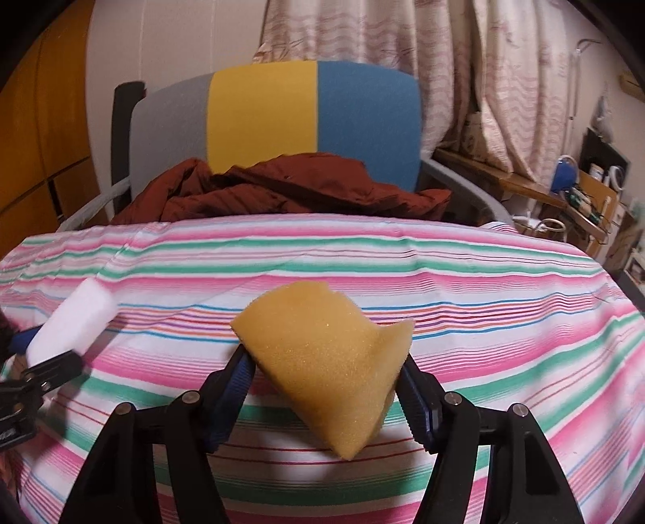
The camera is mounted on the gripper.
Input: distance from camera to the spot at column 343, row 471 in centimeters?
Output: The spot at column 343, row 471 is at a depth of 9.7 cm.
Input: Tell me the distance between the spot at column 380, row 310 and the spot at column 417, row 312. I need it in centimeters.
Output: Going straight from the spot at column 380, row 310 to the spot at column 417, row 312 covers 3.1 cm.
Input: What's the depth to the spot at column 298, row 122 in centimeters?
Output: The camera sees the spot at column 298, row 122 at a depth of 68.3 cm.
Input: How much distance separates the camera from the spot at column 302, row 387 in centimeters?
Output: In camera coordinates, the spot at column 302, row 387 has a depth of 8.8 cm.
